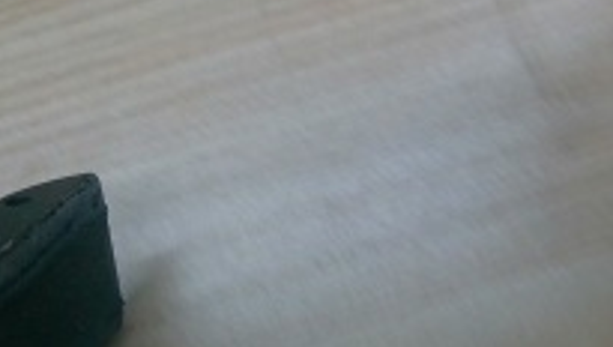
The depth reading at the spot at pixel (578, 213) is 3.8 inches.
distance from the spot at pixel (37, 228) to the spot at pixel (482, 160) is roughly 2.6 inches
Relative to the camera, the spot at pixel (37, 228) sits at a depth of 2.9 inches.
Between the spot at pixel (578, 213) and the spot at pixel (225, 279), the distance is 2.2 inches.
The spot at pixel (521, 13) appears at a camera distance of 4.5 inches.
